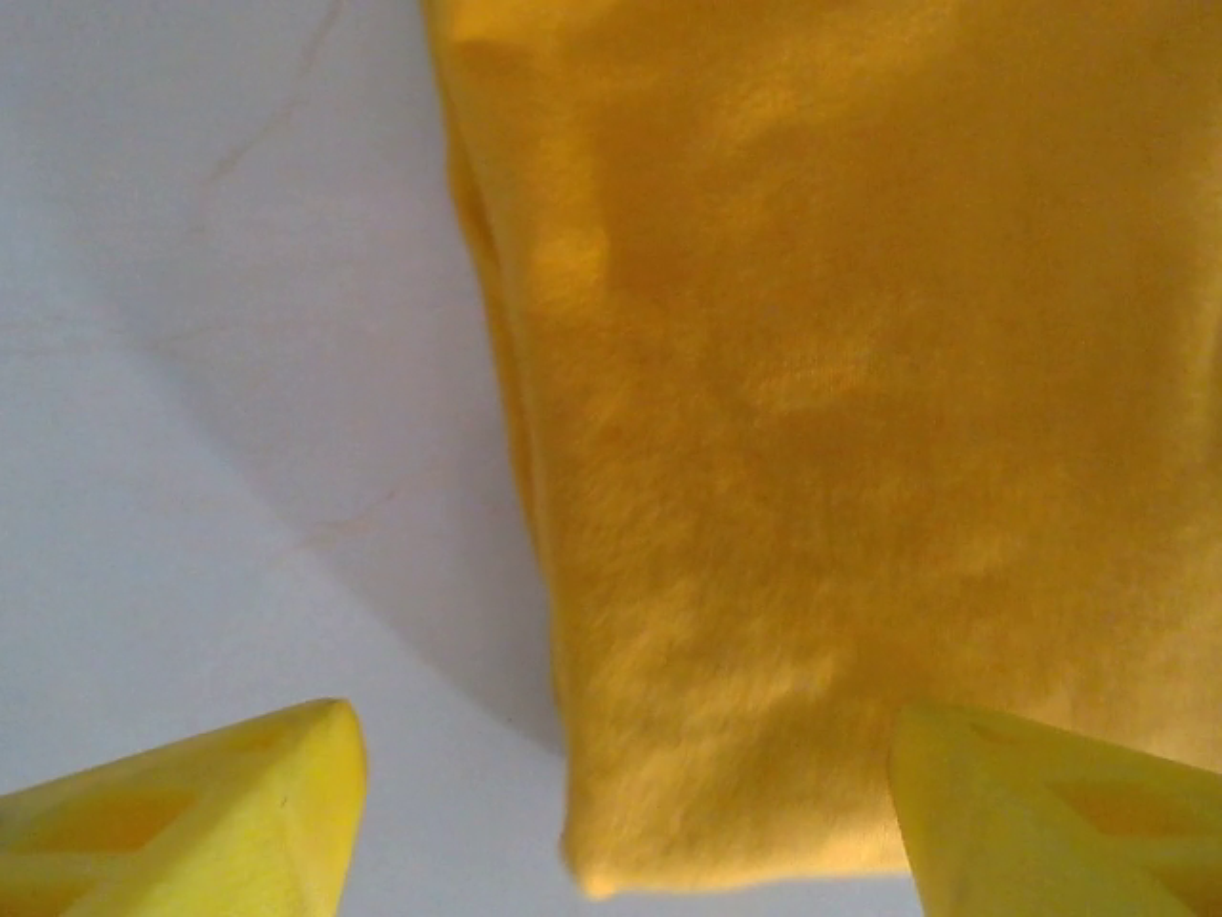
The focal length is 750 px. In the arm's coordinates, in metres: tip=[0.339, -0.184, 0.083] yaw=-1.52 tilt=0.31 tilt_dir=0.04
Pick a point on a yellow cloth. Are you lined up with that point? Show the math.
Yellow cloth: pixel (854, 277)
Where the gripper would land: (623, 641)
Gap right in the image ≈ 0.040 m
Gap up in the image ≈ 0.059 m
Image right, in the arm's axes = (cos(yaw), sin(yaw)) = (cos(-1.52), sin(-1.52)) = (0.051, -0.999)
Image up, in the arm's axes = (-sin(yaw), cos(yaw)) = (0.999, 0.051)
Move = gap right * image right + gap up * image up = 0.040 * (0.051, -0.999) + 0.059 * (0.999, 0.051) = (0.061, -0.037) m
Goal = tip + move = (0.339, -0.184) + (0.061, -0.037) = (0.400, -0.221) m
Distance to move = sqrt(0.061^2 + (-0.037)^2) = 0.071 m
Lined up (within 0.02 m)? 0.071 >= 0.02, so no
